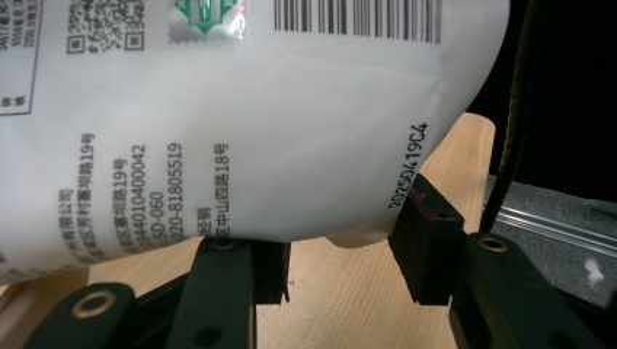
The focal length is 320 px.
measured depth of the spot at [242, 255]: 6.3 cm.
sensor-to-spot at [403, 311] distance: 16.7 cm.
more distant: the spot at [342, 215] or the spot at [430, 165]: The spot at [430, 165].
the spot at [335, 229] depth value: 7.1 cm.
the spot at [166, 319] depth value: 6.3 cm.
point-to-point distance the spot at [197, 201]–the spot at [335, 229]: 3.0 cm.
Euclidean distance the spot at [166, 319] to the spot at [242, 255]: 2.0 cm.
